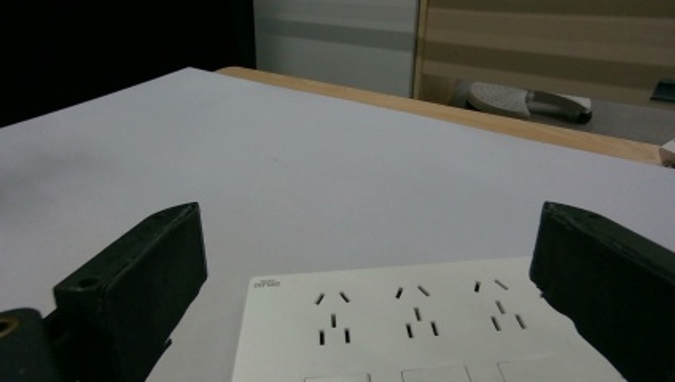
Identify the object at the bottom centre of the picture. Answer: It is a white panel of power outlets.
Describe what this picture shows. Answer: Two dark gripper fingers reach over a white table, with a white panel of power outlets lying between them.
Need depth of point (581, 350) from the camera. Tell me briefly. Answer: The camera depth at point (581, 350) is 158 mm.
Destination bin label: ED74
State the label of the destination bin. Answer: ED74
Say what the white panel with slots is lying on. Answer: A white tabletop
